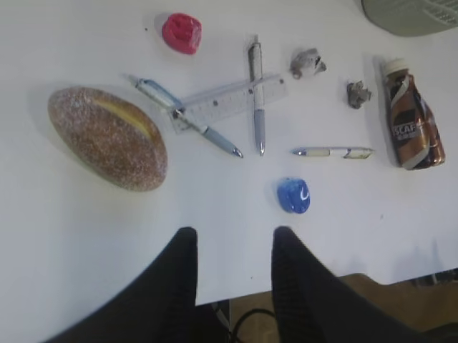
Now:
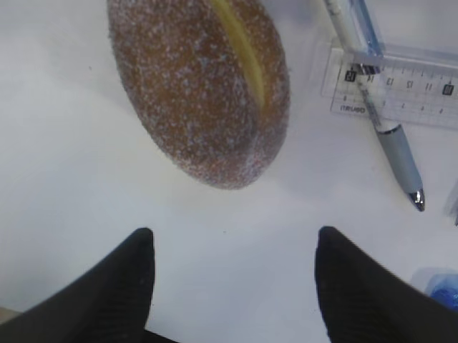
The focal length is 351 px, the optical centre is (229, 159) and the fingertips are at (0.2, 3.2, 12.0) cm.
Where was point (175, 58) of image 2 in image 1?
[109, 131]
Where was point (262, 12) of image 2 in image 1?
[129, 103]
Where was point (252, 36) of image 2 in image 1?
[131, 113]
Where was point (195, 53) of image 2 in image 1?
[116, 126]
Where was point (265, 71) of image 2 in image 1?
[144, 123]
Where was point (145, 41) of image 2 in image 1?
[93, 132]
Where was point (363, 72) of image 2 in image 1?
[179, 113]
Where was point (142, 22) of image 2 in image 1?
[87, 126]
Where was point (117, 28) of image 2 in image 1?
[76, 134]
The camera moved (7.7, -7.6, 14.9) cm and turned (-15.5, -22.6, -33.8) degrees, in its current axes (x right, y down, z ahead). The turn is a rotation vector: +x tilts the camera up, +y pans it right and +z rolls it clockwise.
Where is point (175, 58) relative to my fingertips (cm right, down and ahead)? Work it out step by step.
Match in image 1: (109, 131)
Lens distortion: small
Without the rotation = (109, 131) rotated by (15.5, 22.6, 33.8) degrees = (307, 13)
Parallax in x = 307 − 175 = 132 px
Pixels from centre = 307 − 229 = 78 px
Depth = (focal length × move right − pixels from centre × move ahead) ÷ parallax = (351 × 7.7 − 78 × 14.9) ÷ 132 = (2702.7 − 1162.2) ÷ 132 = 1540.5 ÷ 132 = 11.7 cm
Right of the camera = (x − centre x) × depth ÷ focal length = (175 − 229) × 11.7 ÷ 351 = -1.8 cm
Down from the camera = (y − centre y) × depth ÷ focal length = (58 − 159) × 11.7 ÷ 351 = -3.4 cm
From the fingertips = (right, down, depth) − fingertips = (-1.8, -3.4, 11.7) − (0.2, 3.2, 12.0) = (-2.0, -6.6, -0.3) cm
Between the fingers? no
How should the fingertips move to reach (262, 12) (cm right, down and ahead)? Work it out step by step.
Match in image 1: (129, 103)
Lens distortion: small
Without the rotation = (129, 103) rotated by (15.5, 22.6, 33.8) degrees = (342, -6)
Parallax in x = 342 − 262 = 80 px
Pixels from centre = 342 − 229 = 113 px
Depth = (focal length × move right − pixels from centre × move ahead) ÷ parallax = (351 × 7.7 − 113 × 14.9) ÷ 80 = (2702.7 − 1683.7) ÷ 80 = 1019 ÷ 80 = 12.7 cm
Right of the camera = (x − centre x) × depth ÷ focal length = (262 − 229) × 12.7 ÷ 351 = 1.2 cm
Down from the camera = (y − centre y) × depth ÷ focal length = (12 − 159) × 12.7 ÷ 351 = -5.3 cm
From the fingertips = (right, down, depth) − fingertips = (1.2, -5.3, 12.7) − (0.2, 3.2, 12.0) = (1.0, -8.5, 0.7) cm
Between the fingers? no
